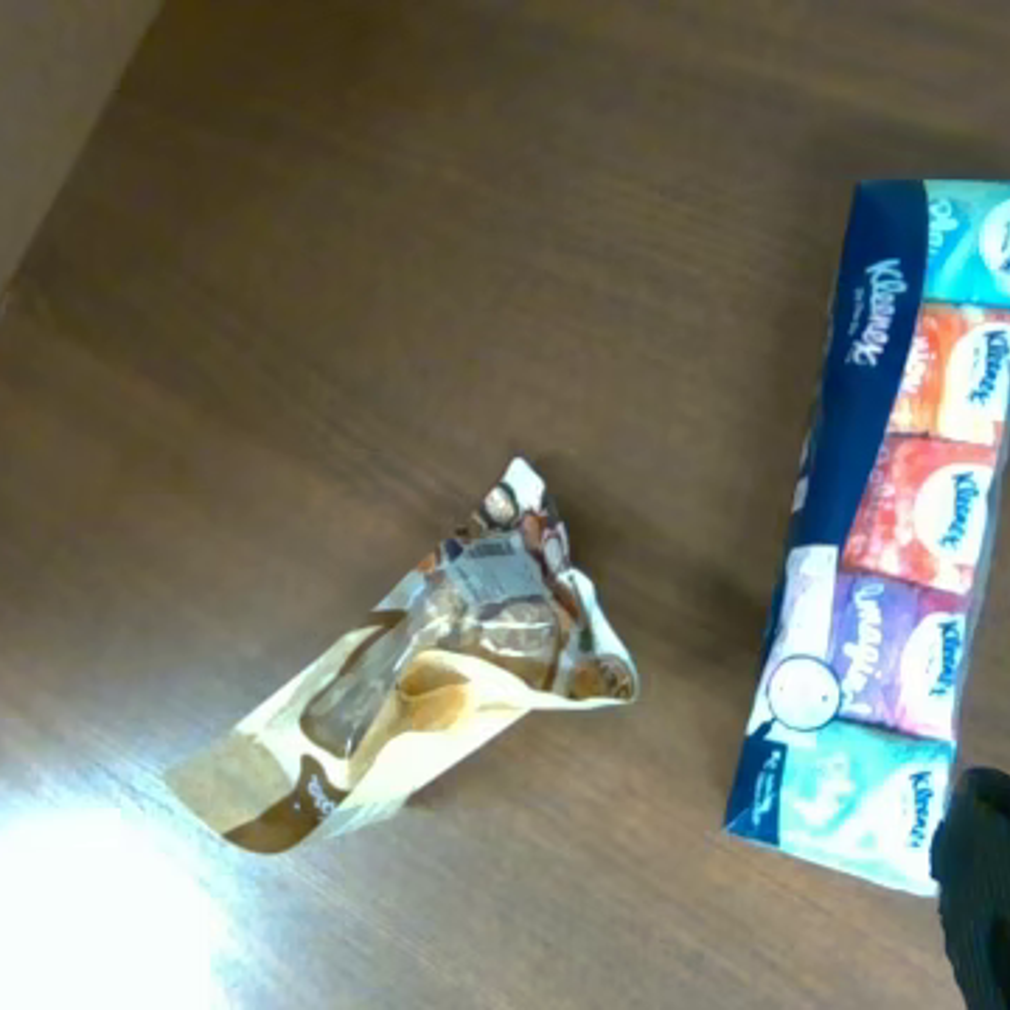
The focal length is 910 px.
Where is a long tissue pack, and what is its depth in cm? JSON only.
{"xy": [837, 795], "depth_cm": 32.0}
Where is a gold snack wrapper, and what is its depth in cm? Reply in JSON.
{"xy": [489, 643], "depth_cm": 37.9}
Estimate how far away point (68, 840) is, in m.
0.483
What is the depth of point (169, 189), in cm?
55.1
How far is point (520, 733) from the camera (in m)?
0.419
